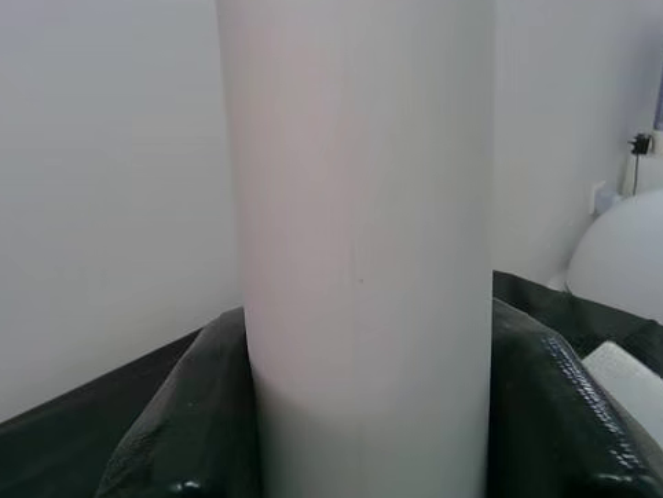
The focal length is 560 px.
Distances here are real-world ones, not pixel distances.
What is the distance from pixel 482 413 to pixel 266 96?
47 millimetres

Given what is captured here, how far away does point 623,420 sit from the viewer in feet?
0.199

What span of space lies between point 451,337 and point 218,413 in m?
0.028

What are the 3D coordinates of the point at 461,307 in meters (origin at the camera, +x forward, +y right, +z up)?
(0.066, 0.015, -0.007)

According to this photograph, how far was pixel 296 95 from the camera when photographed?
62 millimetres

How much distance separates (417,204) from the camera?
0.204ft

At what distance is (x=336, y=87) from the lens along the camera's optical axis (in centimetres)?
6.1

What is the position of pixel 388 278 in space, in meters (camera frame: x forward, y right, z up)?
(0.063, 0.006, -0.003)

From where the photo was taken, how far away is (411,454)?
0.218 feet

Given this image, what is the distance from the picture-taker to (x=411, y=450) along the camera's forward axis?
6.6 centimetres

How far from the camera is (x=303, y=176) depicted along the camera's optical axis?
0.063m

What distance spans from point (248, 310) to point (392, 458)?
0.025m

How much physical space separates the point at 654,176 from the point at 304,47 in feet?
4.091

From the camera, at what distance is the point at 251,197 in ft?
0.219

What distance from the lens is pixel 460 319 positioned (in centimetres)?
6.6

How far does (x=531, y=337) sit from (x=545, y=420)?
0.042 ft

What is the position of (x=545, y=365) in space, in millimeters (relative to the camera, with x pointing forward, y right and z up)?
(67, 25, -14)
